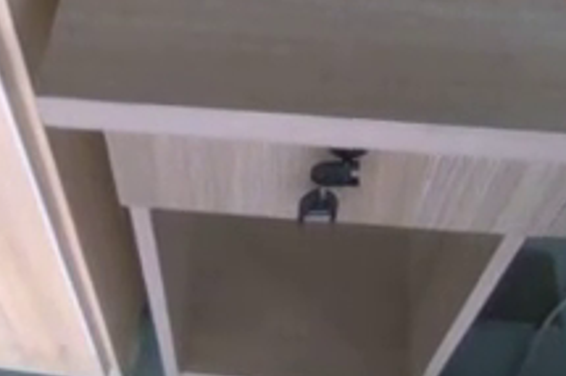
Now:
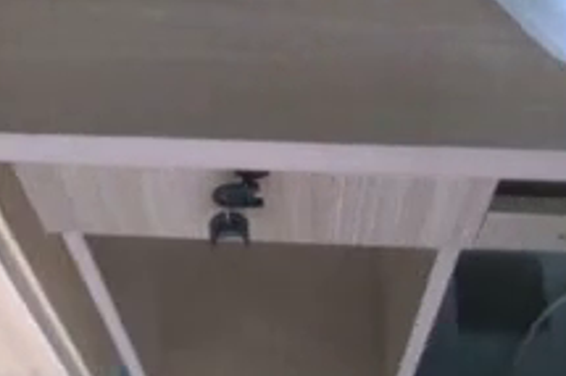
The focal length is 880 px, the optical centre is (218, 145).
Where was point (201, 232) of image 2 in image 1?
[286, 210]
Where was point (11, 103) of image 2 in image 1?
[110, 72]
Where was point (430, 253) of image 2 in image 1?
[494, 240]
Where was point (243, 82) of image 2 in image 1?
[351, 61]
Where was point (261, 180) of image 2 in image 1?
[360, 158]
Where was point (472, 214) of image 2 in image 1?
[554, 201]
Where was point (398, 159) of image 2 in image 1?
[506, 142]
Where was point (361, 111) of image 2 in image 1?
[470, 94]
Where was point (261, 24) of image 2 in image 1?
[365, 5]
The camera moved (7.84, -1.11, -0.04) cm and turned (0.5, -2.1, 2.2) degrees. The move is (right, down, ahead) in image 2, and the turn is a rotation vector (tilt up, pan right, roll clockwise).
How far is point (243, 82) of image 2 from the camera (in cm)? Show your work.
Same point in image 1: (351, 61)
Lens distortion: small
Without the rotation = (351, 61) rotated by (-0.5, 2.1, -2.2) degrees = (381, 63)
Parallax in x = 381 - 243 = 138 px
Pixels from centre = 381 - 218 = 163 px
Depth = (focal length * move right - pixels from centre * move ahead) / parallax = (880 * 7.84 - 163 * (-0.04)) / 138 = (6899.2 - (-6.52)) / 138 = 6905.72 / 138 = 50.0 cm
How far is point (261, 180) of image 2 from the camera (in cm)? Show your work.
Same point in image 1: (360, 158)
Lens distortion: small
Without the rotation = (360, 158) rotated by (-0.5, 2.1, -2.2) degrees = (394, 160)
Parallax in x = 394 - 261 = 133 px
Pixels from centre = 394 - 218 = 176 px
Depth = (focal length * move right - pixels from centre * move ahead) / parallax = (880 * 7.84 - 176 * (-0.04)) / 133 = (6899.2 - (-7.04)) / 133 = 6906.24 / 133 = 51.9 cm
